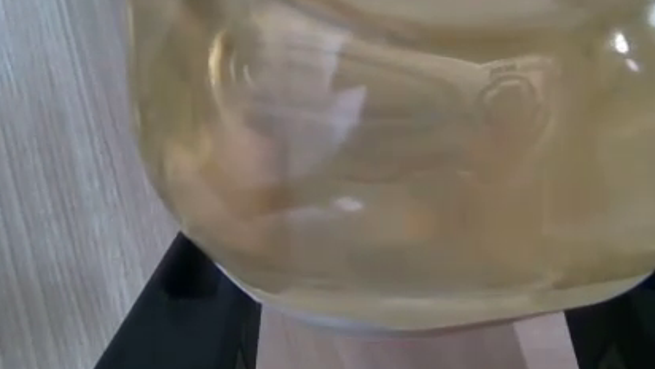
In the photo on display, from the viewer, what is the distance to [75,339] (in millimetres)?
265

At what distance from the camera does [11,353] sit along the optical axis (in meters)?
0.25

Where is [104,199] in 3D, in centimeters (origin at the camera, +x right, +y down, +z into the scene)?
(-12.1, 0.8, 28.8)

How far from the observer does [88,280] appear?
27.4cm

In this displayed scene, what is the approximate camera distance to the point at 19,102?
26.9cm

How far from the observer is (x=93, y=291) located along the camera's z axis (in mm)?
275

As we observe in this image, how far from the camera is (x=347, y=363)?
1.232 feet

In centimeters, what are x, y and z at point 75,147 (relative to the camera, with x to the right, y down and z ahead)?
(-13.5, -2.0, 28.3)

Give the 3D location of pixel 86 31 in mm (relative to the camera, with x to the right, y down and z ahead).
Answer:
(-138, -88, 300)

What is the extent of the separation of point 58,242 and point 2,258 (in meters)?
0.03

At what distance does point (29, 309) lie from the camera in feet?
0.84

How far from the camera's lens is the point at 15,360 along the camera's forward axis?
248 millimetres

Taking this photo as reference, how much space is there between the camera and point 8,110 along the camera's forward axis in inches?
10.42
